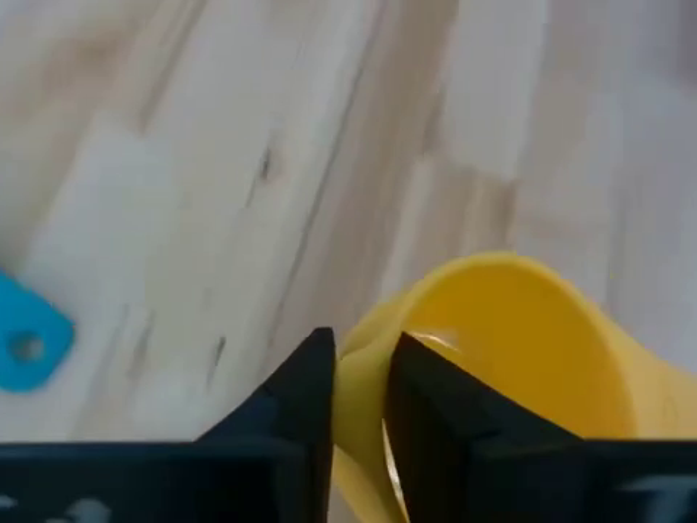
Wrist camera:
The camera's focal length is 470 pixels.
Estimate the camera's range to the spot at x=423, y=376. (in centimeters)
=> 8.0 cm.
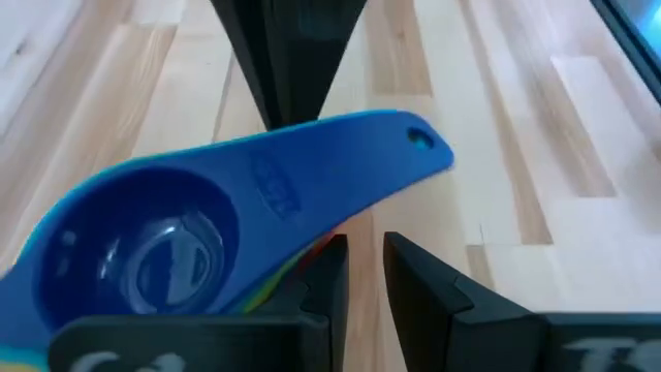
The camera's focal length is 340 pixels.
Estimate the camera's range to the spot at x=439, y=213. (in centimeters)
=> 17.2 cm.
